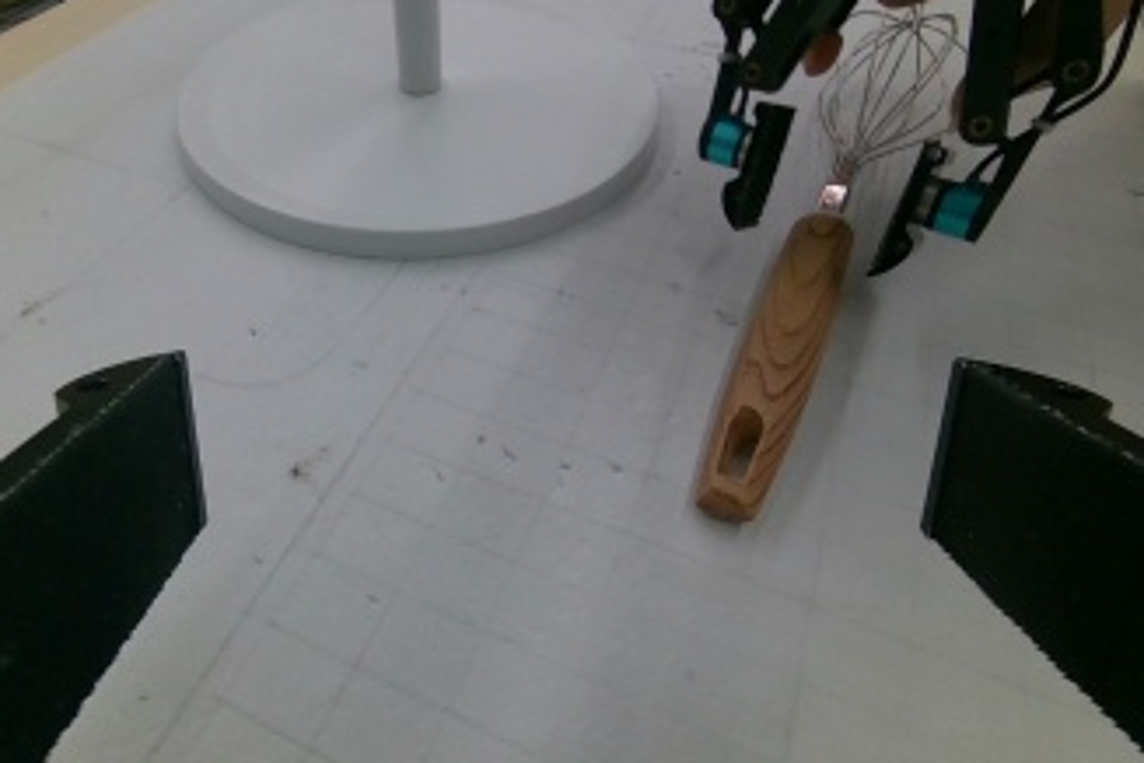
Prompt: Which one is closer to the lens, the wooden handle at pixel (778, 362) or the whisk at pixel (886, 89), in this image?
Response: the wooden handle

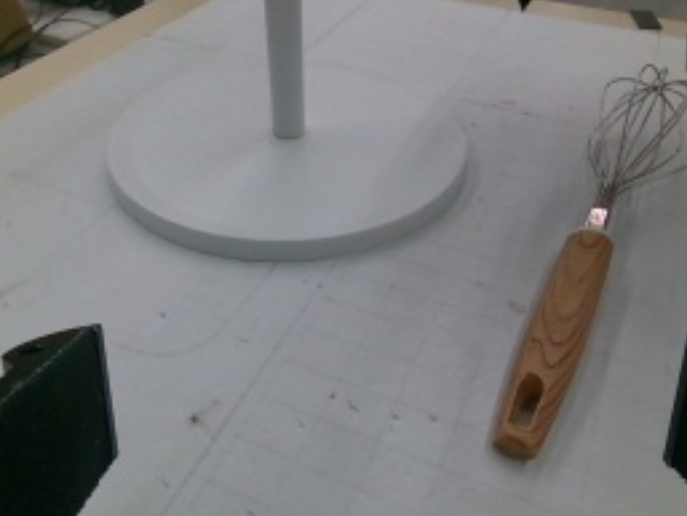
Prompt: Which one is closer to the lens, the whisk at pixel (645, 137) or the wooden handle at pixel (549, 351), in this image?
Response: the wooden handle

